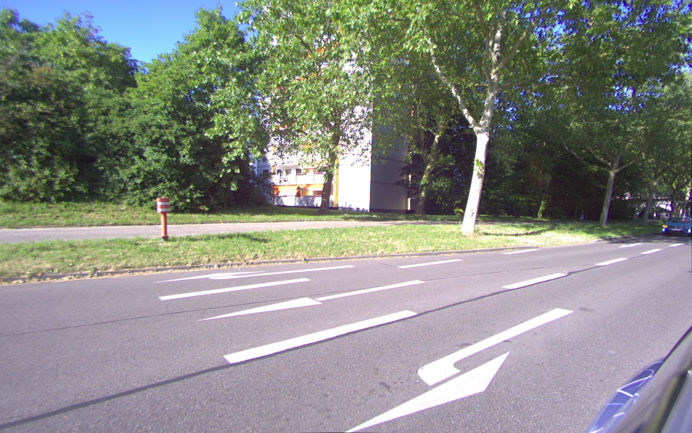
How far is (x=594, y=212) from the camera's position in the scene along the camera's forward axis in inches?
2404

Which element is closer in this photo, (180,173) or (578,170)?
(180,173)

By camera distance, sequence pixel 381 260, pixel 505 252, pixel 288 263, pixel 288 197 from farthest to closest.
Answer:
1. pixel 288 197
2. pixel 505 252
3. pixel 381 260
4. pixel 288 263

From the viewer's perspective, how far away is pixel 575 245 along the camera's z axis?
653 inches

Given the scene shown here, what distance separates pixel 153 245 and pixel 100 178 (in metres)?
9.57

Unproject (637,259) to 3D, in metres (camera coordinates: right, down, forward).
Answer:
(9.94, 1.53, 12.01)

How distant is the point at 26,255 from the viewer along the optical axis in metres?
7.92

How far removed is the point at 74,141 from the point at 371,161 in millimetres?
27798

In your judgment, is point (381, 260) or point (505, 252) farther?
point (505, 252)

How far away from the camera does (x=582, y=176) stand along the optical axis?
145 feet

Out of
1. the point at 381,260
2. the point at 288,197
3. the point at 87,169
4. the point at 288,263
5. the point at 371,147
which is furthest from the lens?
the point at 288,197

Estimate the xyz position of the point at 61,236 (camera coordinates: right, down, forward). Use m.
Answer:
(-8.30, 0.69, 10.59)

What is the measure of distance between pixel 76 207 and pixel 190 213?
444 centimetres

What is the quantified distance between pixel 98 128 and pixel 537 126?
127 ft

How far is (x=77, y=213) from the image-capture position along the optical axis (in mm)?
14267

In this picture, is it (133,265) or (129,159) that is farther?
(129,159)

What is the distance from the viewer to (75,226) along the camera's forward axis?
1308 cm

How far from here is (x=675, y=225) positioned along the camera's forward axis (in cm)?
2786

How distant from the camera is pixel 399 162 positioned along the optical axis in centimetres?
4282

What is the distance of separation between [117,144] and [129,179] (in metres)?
1.62

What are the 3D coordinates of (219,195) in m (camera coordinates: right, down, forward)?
(-6.45, -0.85, 18.94)

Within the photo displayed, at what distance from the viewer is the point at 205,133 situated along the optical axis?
15.8 metres

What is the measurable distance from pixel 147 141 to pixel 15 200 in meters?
5.34
